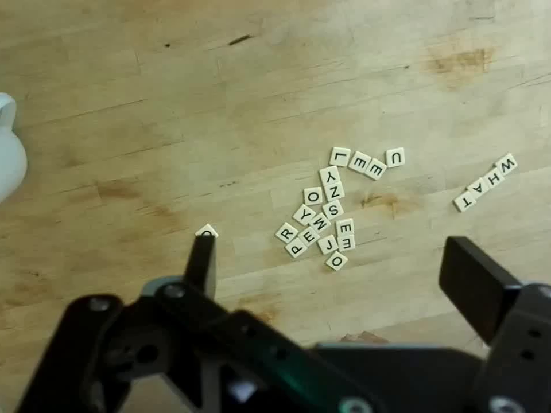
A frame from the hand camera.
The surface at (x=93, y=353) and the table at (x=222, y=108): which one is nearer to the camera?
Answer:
surface at (x=93, y=353)
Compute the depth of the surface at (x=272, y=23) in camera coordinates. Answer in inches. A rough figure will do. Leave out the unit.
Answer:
15
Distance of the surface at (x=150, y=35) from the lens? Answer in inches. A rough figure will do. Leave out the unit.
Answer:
15
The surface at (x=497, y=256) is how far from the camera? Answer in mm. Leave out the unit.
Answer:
520
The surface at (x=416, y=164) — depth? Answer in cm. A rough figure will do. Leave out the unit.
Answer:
46
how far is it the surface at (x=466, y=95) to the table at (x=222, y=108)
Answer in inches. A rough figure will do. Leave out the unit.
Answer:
10
